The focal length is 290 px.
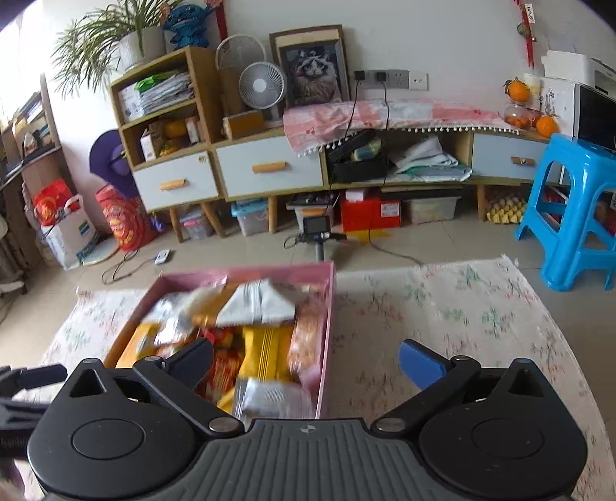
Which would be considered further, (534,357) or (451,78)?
(451,78)

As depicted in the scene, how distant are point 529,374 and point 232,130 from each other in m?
1.02

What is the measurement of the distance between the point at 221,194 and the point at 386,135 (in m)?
0.65

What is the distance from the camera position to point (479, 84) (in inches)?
34.37

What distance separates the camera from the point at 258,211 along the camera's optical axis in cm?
112.1

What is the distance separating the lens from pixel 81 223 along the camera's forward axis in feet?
4.04

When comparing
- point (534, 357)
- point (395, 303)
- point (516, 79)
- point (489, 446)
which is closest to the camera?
point (489, 446)

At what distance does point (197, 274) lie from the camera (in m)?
0.37

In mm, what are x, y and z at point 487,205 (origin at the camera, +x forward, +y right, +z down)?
(1026, 760, -284)

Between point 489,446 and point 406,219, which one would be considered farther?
point 406,219

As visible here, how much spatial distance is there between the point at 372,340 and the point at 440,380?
22.7 cm

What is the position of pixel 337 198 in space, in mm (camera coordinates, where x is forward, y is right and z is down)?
(1036, 105, -273)

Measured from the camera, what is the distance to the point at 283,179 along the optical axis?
3.212ft

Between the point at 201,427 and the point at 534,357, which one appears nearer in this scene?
the point at 201,427

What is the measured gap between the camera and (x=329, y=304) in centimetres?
27.7

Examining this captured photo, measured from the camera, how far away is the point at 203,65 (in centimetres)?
78.9

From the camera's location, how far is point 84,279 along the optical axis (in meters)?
1.15

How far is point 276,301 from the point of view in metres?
0.27

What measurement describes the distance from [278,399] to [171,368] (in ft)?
0.40

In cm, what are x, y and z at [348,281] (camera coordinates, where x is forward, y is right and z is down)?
(37.5, 5.1, 1.2)

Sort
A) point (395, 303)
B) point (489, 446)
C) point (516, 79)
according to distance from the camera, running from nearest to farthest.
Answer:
point (489, 446)
point (395, 303)
point (516, 79)

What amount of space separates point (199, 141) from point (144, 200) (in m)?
0.34

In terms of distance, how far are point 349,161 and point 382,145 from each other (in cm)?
12.8
